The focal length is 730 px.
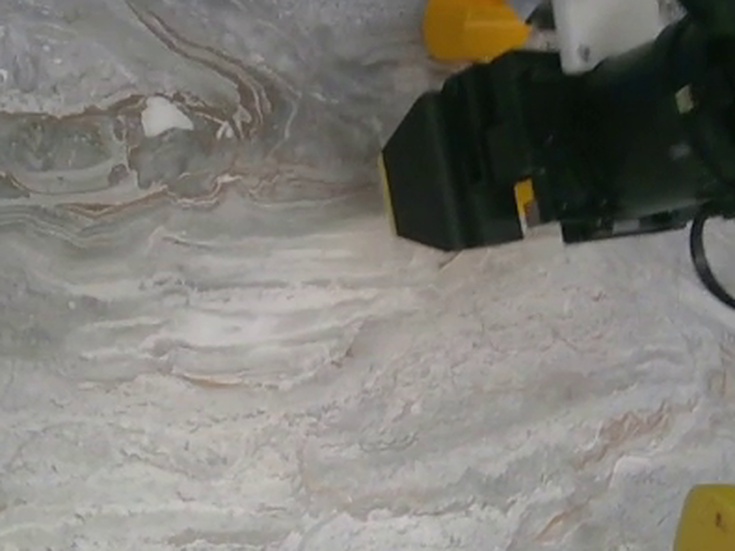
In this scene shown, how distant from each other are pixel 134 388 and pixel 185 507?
0.155ft

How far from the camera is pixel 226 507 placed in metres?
0.272

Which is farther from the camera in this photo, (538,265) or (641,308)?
(641,308)

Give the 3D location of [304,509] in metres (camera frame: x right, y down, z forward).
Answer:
(-0.025, 0.091, 0.286)

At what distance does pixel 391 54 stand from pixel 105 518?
0.253 m

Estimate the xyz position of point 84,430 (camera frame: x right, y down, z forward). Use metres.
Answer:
(-0.101, 0.056, 0.255)

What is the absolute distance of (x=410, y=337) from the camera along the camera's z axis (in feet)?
1.086

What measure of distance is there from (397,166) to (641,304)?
0.617 feet

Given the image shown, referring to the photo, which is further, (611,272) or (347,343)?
(611,272)

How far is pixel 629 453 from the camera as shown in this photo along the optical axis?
14.71 inches

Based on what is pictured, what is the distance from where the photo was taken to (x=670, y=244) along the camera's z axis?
1.414 ft

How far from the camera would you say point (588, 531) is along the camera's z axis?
1.145ft

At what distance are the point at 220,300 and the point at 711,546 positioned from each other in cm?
22.7

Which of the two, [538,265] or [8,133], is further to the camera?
[538,265]

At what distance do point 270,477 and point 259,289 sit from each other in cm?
7.5

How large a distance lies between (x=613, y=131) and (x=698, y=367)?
222 mm

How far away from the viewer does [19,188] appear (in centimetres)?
26.5

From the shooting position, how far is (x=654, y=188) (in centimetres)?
24.0

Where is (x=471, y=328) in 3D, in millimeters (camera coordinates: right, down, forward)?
(48, 25, 348)

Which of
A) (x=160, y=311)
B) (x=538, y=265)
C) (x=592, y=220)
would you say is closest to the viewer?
(x=592, y=220)

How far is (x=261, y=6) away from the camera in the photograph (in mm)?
340

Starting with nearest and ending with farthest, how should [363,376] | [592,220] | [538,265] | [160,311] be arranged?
[592,220] → [160,311] → [363,376] → [538,265]

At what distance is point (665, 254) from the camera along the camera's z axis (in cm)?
42.6
